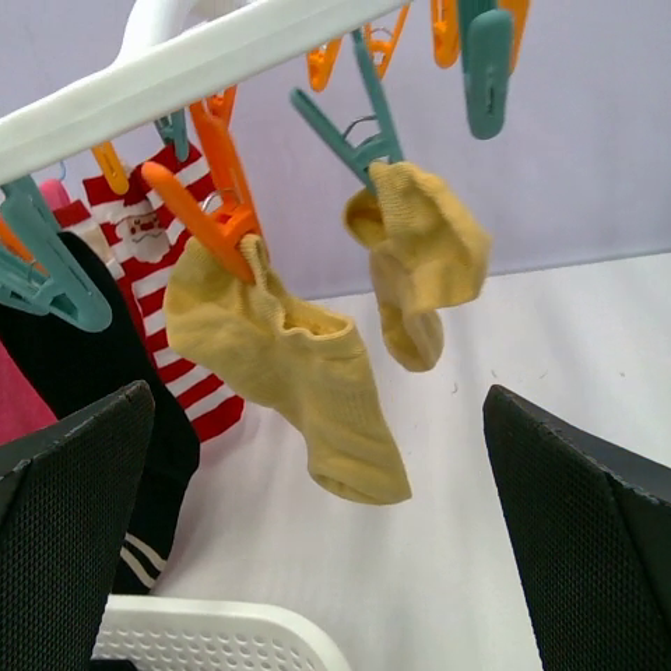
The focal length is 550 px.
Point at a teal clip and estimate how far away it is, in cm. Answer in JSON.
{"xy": [484, 27], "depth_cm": 19.3}
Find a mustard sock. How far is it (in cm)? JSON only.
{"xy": [291, 355], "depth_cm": 22.5}
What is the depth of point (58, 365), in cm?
33.8
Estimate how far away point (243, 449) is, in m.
0.536
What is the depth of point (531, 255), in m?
0.685
